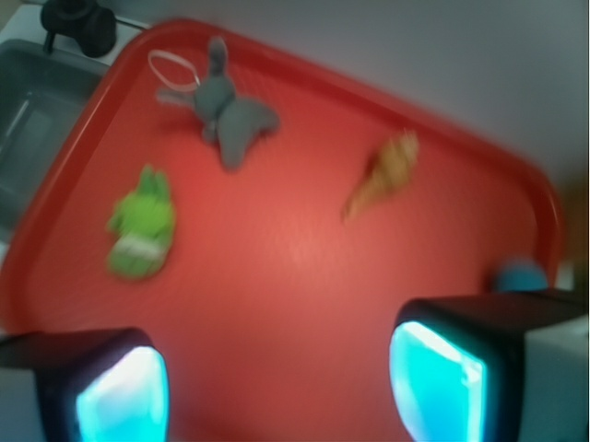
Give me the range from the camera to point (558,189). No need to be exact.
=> 0.27m.
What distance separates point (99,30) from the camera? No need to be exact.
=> 0.25m.
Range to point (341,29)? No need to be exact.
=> 0.25m.
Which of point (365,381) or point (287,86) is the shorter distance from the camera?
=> Point (365,381).
